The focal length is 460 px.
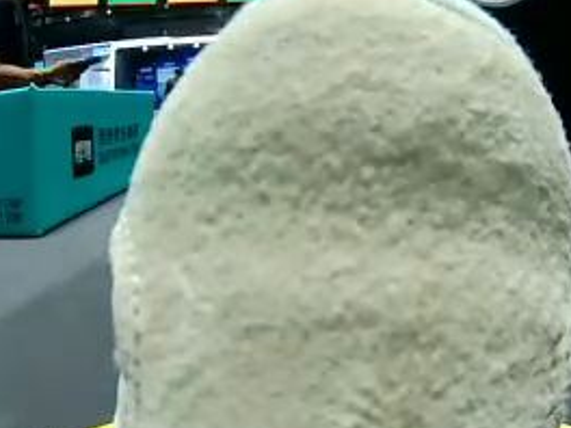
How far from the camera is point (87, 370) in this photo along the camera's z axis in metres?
0.186

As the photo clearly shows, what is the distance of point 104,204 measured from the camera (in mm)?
539

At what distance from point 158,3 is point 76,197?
5.260 meters

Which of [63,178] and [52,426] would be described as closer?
[52,426]

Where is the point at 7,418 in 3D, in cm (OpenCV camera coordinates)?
(-11.6, 7.7, 14.6)

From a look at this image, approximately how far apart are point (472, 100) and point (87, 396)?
0.180 meters

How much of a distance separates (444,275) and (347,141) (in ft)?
0.062

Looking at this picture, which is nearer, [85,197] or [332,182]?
[332,182]

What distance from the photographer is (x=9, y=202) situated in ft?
1.274

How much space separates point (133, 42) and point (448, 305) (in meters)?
5.626

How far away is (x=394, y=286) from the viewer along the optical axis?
1.94 inches

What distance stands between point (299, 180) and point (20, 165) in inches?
16.47

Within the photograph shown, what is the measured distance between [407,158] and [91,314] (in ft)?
0.785

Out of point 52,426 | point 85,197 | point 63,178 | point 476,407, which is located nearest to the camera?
point 476,407

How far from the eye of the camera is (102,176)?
539 mm

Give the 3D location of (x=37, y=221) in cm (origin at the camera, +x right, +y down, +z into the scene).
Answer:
(-24.0, 0.3, 39.5)

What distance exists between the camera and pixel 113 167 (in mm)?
569

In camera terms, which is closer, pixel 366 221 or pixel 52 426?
pixel 366 221

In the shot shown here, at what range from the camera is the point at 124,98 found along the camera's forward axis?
1.926 feet

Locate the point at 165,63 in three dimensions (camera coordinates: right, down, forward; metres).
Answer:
(-1.440, -1.753, 5.049)

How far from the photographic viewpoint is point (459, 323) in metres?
0.048

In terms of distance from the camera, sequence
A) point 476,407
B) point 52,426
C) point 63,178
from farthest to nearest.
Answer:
point 63,178
point 52,426
point 476,407

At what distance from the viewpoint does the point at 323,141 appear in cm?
5.2
